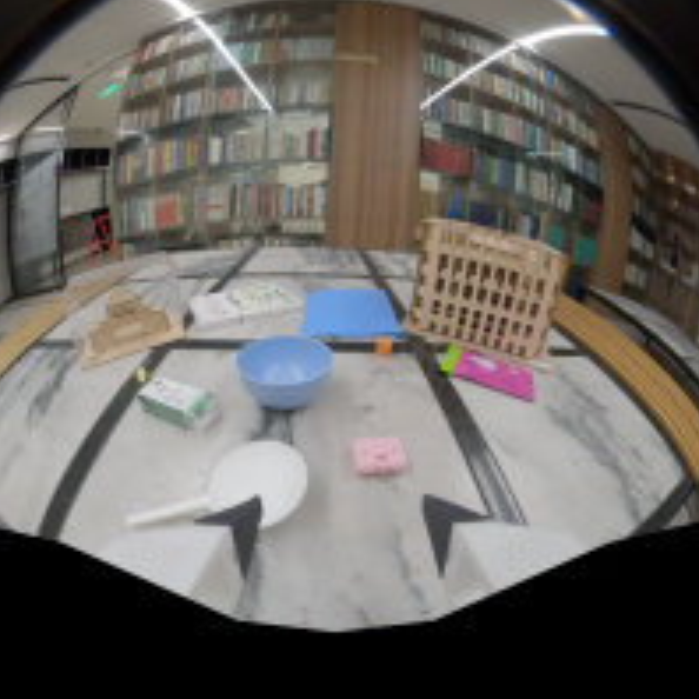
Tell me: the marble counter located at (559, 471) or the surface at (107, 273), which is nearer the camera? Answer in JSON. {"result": "marble counter located at (559, 471)"}
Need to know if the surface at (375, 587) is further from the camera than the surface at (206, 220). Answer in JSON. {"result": false}
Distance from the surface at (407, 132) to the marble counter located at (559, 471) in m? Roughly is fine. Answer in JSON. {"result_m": 2.37}
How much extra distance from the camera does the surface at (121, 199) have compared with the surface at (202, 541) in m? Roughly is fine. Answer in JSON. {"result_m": 1.83}
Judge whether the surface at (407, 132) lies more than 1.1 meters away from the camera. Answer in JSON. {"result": true}
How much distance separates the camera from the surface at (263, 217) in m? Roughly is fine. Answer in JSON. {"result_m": 2.09}
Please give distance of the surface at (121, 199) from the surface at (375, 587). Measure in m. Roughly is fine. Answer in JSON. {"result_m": 3.06}
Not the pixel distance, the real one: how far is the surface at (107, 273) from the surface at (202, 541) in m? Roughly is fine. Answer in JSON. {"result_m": 0.69}
